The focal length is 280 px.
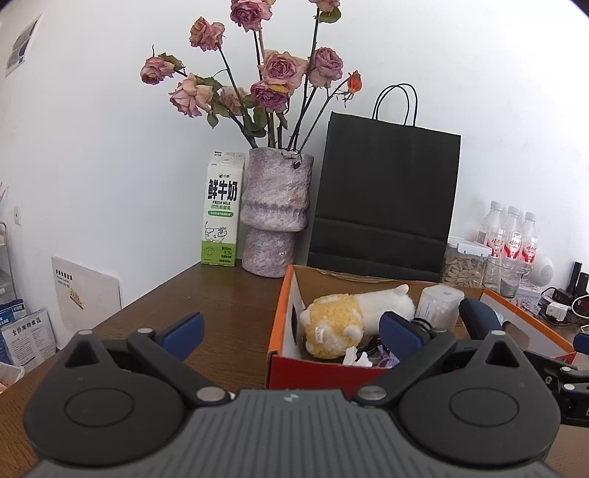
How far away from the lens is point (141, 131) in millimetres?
630

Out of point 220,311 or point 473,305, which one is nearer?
point 473,305

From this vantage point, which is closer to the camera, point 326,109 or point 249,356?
point 249,356

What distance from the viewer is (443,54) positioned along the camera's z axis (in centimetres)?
47.1

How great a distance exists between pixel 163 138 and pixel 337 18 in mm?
526

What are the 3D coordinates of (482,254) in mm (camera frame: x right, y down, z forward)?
(370, 17, 443)

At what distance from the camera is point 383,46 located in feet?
1.624

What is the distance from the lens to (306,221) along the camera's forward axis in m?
0.524

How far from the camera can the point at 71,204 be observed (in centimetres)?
72.4

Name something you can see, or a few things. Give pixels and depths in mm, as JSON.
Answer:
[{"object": "brown worktop", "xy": [228, 316], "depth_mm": 359}]

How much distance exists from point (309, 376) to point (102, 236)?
2.737 ft

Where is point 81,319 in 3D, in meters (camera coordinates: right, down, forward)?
(-0.829, 0.288, 0.815)

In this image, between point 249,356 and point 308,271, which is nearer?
point 249,356

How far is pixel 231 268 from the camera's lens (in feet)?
1.820

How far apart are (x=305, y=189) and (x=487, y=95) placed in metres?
0.529

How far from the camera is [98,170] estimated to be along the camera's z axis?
677mm

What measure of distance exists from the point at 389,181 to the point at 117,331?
1.578 ft

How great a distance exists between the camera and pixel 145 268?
70.8 cm
